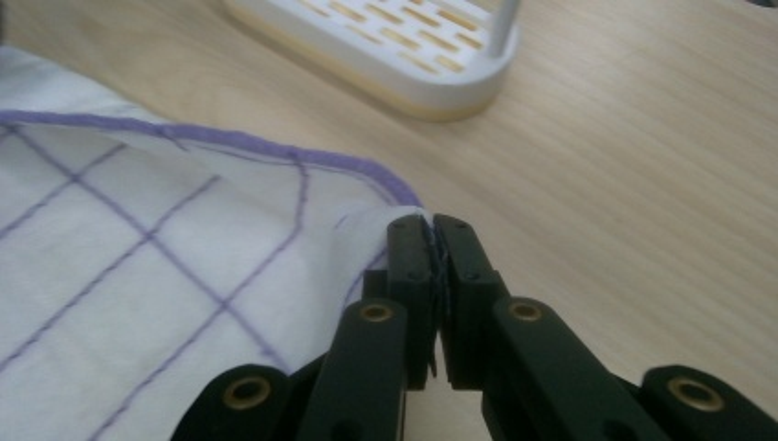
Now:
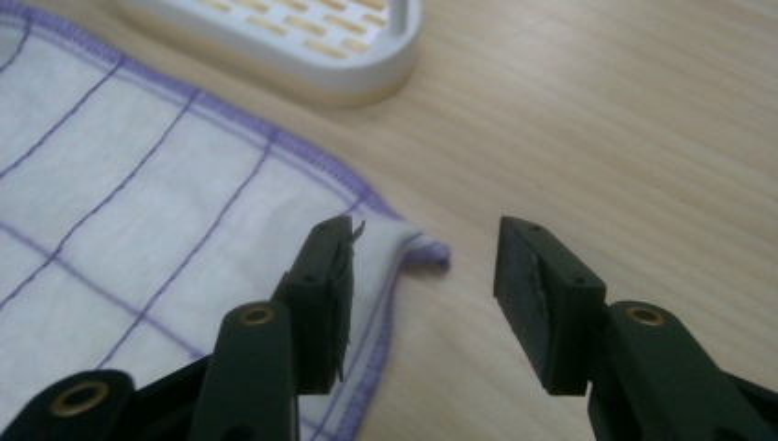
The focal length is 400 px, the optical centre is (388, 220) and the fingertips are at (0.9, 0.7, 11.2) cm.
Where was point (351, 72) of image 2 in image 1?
[442, 89]
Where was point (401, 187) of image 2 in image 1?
[482, 206]
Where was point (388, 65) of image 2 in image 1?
[479, 86]
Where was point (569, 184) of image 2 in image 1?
[649, 220]
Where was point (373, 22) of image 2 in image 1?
[466, 42]
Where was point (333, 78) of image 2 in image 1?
[423, 92]
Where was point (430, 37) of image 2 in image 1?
[516, 62]
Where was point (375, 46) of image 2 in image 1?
[470, 67]
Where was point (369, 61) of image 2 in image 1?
[462, 81]
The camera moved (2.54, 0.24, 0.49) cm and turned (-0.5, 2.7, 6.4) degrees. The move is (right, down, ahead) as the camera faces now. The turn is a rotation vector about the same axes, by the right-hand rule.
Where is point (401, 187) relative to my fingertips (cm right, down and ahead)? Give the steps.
In image 1: (482, 206)
Lens distortion: small
Corrected for the turn = (482, 206) rotated by (0.5, -2.7, -6.4) degrees = (460, 193)
Disparity in x = 460 - 401 = 59 px
Pixels from centre = 460 - 388 = 72 px
Depth = (focal length · move right - pixels from centre · move ahead) / disparity = (400 · 2.54 - 72 · 0.49) / 59 = (1016 - 35.28) / 59 = 980.72 / 59 = 16.6 cm
Right of the camera = (x - centre x) · depth / focal length = (401 - 388) · 16.6 / 400 = 0.5 cm
Down from the camera = (y - centre y) · depth / focal length = (187 - 220) · 16.6 / 400 = -1.4 cm
From the fingertips = (right, down, depth) - fingertips = (0.5, -1.4, 16.6) - (0.9, 0.7, 11.2) = (-0.4, -2.1, 5.4) cm
Between the fingers? no
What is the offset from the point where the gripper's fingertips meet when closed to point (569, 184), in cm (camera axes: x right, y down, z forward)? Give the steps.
In image 1: (649, 220)
Lens distortion: small
Corrected for the turn = (649, 220) rotated by (0.5, -2.7, -6.4) degrees = (621, 189)
Disparity in x = 621 - 569 = 52 px
Pixels from centre = 621 - 388 = 233 px
Depth = (focal length · move right - pixels from centre · move ahead) / disparity = (400 · 2.54 - 233 · 0.49) / 52 = (1016 - 114.17) / 52 = 901.83 / 52 = 17.3 cm
Right of the camera = (x - centre x) · depth / focal length = (569 - 388) · 17.3 / 400 = 7.8 cm
Down from the camera = (y - centre y) · depth / focal length = (184 - 220) · 17.3 / 400 = -1.6 cm
From the fingertips = (right, down, depth) - fingertips = (7.8, -1.6, 17.3) - (0.9, 0.7, 11.2) = (6.9, -2.3, 6.1) cm
Between the fingers? no
